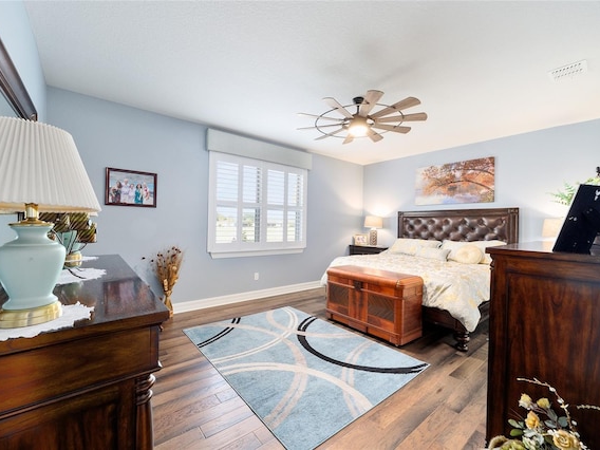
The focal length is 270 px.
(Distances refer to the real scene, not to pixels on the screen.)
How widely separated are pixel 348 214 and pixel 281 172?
1782 millimetres

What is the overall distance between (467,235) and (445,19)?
333 cm

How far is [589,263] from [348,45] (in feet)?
6.50

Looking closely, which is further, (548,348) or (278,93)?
(278,93)

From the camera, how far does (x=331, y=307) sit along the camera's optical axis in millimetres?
3297

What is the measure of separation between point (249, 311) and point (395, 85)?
10.3 feet

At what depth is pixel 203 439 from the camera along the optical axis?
4.96 ft

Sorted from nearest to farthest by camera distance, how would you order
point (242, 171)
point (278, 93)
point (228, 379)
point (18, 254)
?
point (18, 254) < point (228, 379) < point (278, 93) < point (242, 171)

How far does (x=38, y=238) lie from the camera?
74cm

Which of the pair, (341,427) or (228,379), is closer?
(341,427)

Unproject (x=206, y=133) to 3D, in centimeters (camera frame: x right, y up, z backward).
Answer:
(-129, 127, -385)

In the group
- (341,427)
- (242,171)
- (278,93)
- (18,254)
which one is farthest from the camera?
(242,171)

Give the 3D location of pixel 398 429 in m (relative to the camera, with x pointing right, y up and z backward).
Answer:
(0.58, -1.19, -1.58)

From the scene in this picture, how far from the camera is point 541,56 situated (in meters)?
2.09

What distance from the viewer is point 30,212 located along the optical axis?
76 cm

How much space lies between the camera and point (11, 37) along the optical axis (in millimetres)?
1553

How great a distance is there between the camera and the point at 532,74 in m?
2.34

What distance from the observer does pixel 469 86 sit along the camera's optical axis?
257 centimetres

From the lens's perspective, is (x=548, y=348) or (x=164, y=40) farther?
(x=164, y=40)

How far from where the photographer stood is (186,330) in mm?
3006

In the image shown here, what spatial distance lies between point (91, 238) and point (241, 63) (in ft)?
5.79

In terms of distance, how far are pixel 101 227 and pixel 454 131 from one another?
15.2ft

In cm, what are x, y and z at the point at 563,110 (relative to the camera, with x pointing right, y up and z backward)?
(300, 130, -302)
